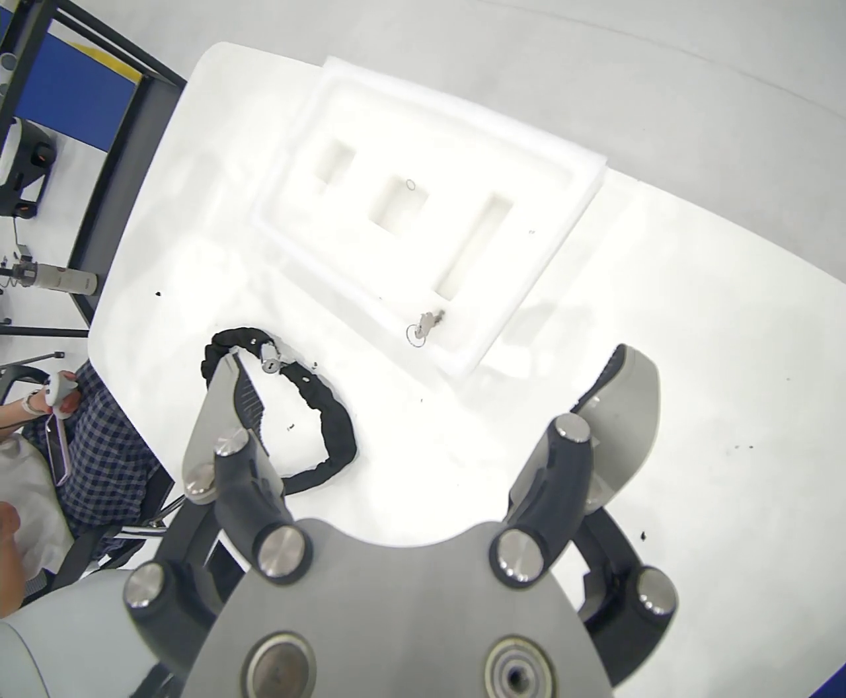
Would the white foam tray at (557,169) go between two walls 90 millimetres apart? no
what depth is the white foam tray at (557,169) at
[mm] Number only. 245
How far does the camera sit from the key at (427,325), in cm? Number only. 27.5
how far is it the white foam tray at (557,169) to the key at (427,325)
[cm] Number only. 16.4
